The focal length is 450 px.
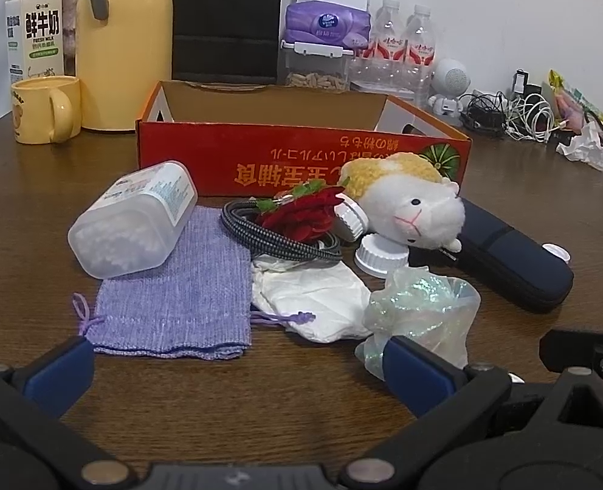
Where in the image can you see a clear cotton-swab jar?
(134,227)

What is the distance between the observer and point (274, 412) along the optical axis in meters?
0.20

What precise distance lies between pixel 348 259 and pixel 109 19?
425 mm

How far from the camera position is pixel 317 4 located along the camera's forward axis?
0.66 meters

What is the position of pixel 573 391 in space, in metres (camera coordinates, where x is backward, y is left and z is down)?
(-0.084, -0.061, 0.032)

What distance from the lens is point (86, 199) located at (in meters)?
0.37

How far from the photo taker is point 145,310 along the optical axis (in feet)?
0.80

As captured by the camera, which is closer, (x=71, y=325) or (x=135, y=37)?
(x=71, y=325)

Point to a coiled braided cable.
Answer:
(278, 241)

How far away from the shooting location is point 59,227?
0.33 m

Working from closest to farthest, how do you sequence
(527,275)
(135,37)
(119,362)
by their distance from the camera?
(119,362), (527,275), (135,37)

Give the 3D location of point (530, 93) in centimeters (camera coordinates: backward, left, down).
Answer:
(-86.1, -51.0, -31.9)

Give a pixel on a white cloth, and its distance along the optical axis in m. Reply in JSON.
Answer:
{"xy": [316, 296], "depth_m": 0.271}

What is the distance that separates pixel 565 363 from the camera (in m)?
0.17

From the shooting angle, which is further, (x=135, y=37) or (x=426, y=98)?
(x=426, y=98)

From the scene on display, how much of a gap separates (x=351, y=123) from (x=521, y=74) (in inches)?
20.84

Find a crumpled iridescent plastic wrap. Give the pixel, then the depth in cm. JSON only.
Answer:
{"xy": [425, 309], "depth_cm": 20.2}

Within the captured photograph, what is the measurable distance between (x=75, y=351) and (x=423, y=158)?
0.38 metres

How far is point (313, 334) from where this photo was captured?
0.24 meters

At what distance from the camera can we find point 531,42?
861 millimetres

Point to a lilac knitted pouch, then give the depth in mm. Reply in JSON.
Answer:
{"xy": [176, 303], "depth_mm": 251}

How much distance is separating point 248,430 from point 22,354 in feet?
0.42

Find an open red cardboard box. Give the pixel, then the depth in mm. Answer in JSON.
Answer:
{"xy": [304, 163], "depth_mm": 403}
